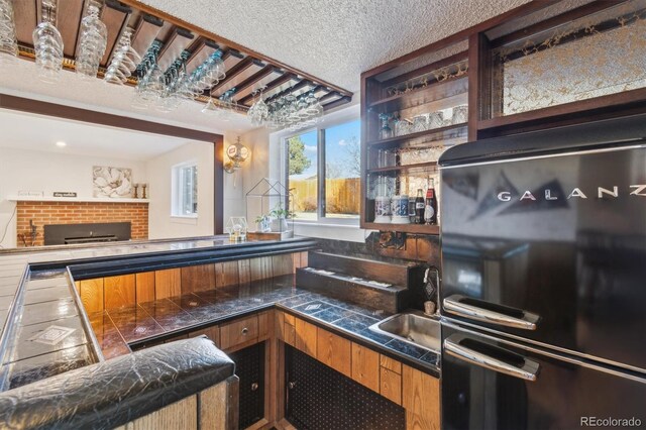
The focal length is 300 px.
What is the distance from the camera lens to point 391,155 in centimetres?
203

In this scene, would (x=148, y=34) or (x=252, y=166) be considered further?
(x=252, y=166)

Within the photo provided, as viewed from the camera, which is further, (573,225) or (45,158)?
(45,158)

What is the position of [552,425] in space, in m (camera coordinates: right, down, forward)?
(0.69, 0.63, 0.90)

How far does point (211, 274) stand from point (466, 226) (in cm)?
169

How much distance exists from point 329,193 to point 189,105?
138 cm

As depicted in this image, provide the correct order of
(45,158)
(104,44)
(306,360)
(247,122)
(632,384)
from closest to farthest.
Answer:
(632,384) → (104,44) → (306,360) → (247,122) → (45,158)

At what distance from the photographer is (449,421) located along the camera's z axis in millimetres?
1090

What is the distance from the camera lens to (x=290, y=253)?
8.33 ft

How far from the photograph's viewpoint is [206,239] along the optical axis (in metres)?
2.61

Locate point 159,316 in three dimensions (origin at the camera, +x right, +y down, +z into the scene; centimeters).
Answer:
(-88, 55, 162)

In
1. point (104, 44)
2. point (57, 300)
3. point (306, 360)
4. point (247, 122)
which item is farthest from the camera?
point (247, 122)

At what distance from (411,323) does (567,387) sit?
901 millimetres

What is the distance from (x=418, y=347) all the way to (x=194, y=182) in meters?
3.96

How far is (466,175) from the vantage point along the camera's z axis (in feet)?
3.60

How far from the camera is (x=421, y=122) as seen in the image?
71.6 inches

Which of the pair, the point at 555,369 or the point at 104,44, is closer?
the point at 555,369

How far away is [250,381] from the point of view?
1858 millimetres

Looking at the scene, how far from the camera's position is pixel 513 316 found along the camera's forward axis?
0.96 metres

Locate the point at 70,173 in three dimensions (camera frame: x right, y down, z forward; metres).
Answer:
(-4.32, -0.72, 5.11)

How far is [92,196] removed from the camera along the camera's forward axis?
5.31 meters

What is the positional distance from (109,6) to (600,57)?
6.76ft

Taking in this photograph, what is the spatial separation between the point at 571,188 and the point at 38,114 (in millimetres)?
3259
